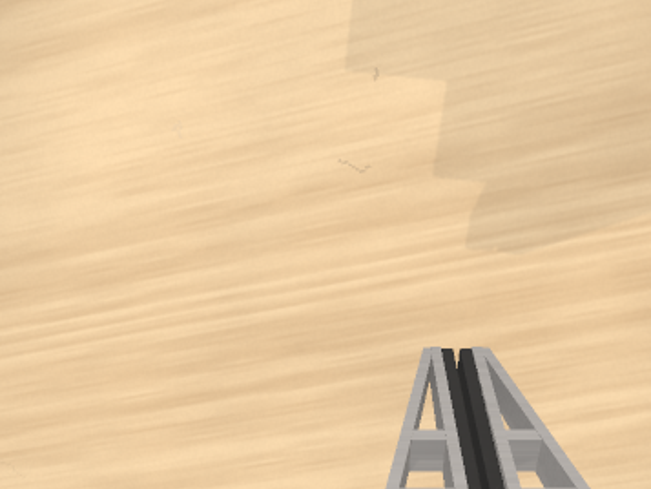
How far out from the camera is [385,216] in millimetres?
152

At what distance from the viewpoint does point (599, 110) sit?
5.54 inches

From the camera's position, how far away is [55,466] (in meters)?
0.177

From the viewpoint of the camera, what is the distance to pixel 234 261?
15.9 centimetres

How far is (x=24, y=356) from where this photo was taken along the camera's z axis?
17.2cm

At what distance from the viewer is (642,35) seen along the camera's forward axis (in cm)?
13.7

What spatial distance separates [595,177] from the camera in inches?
5.65
